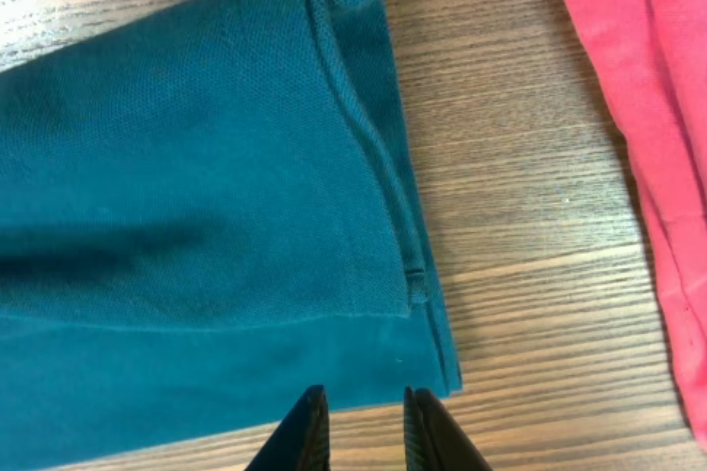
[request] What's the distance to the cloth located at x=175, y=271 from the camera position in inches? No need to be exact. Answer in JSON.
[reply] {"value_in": 7}
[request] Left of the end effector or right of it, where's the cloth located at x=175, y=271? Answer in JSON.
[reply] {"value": "left"}
